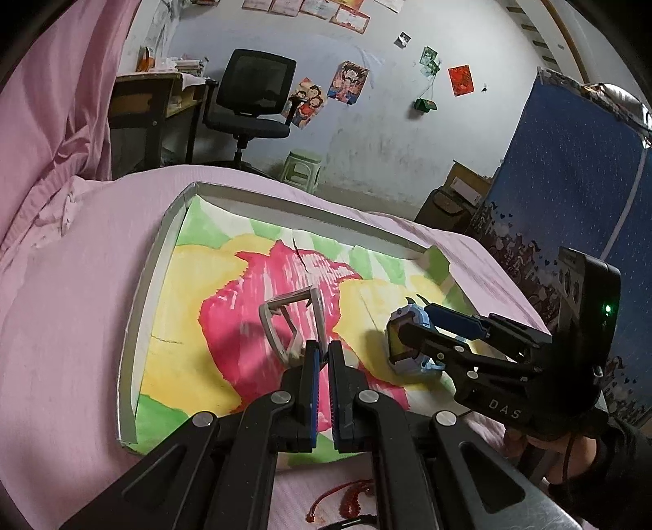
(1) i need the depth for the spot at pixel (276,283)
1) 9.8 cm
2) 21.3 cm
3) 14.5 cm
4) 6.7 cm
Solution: 2)
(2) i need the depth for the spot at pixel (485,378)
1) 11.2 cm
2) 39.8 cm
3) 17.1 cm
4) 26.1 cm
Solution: 1)
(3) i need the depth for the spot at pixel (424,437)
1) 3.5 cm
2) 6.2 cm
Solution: 2)
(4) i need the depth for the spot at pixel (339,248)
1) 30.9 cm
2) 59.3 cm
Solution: 1)
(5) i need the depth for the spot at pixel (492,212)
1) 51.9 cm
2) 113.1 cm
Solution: 2)
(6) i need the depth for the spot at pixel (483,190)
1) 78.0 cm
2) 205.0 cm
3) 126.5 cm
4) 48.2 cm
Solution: 3)
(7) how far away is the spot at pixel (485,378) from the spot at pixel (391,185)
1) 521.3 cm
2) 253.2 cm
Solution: 2)
